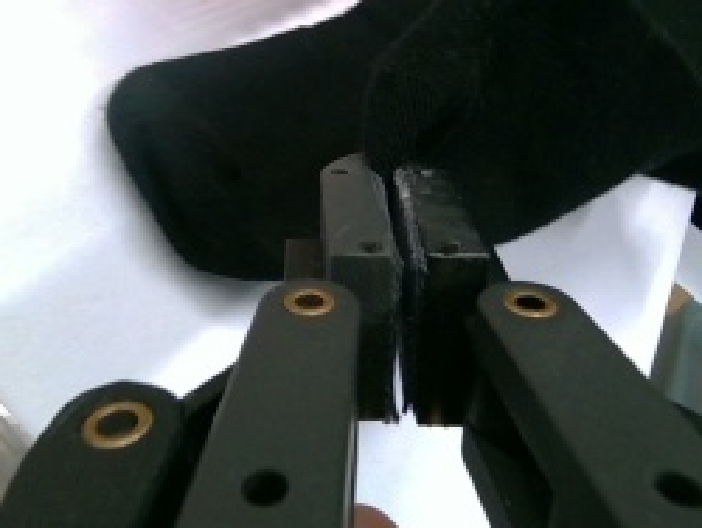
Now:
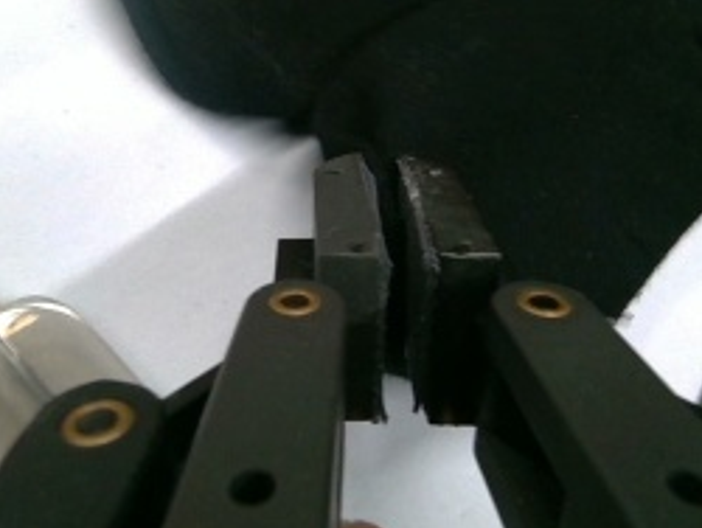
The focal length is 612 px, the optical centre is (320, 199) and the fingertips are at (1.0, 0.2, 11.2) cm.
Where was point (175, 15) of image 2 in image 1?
[189, 203]
